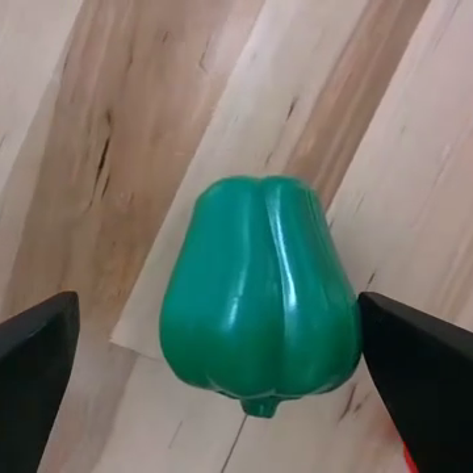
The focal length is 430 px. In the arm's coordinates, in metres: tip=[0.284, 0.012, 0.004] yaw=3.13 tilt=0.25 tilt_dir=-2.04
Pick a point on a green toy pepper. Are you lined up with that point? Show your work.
Green toy pepper: pixel (258, 296)
Where the gripper would land: (227, 314)
Error right in the picture: about 0.003 m
Error up in the picture: about 0.008 m
Picture right, in the arm's axes = (cos(yaw), sin(yaw)) = (cos(3.13), sin(3.13)) = (-1.000, 0.012)
Picture up, in the arm's axes = (-sin(yaw), cos(yaw)) = (-0.012, -1.000)
Move = error right * picture right + error up * picture up = 0.003 * (-1.000, 0.012) + 0.008 * (-0.012, -1.000) = (-0.003, -0.008) m
Goal = tip + move = (0.284, 0.012) + (-0.003, -0.008) = (0.281, 0.004) m
Distance to move = sqrt((-0.003)^2 + (-0.008)^2) = 0.009 m
Lined up (within 0.02 m)? 0.009 < 0.02, so yes
